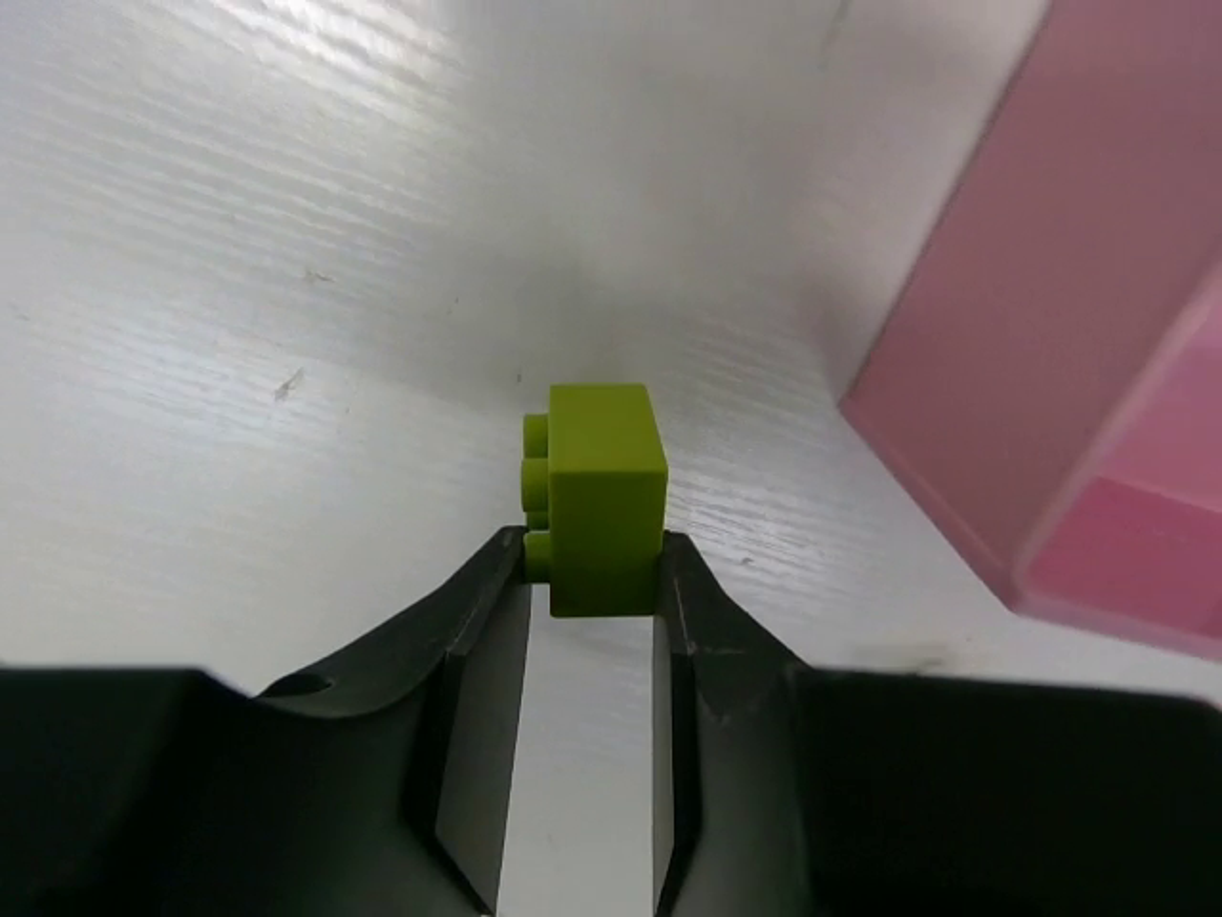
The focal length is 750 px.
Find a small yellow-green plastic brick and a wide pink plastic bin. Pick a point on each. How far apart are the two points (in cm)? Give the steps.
Small yellow-green plastic brick: at (608, 480), depth ≈ 12.6 cm
Wide pink plastic bin: at (1032, 325), depth ≈ 12.3 cm
Offset across the image ≈ 7.5 cm
Depth offset = 12.6 − 12.3 = 0.3 cm
Distance = √(offset across the image² + depth offset²) = √(7.5² + 0.3²) = 7.5 cm
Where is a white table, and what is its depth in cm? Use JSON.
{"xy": [289, 230], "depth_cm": 14.9}
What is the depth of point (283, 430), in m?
0.169
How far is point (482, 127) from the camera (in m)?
0.144
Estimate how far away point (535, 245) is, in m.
0.156
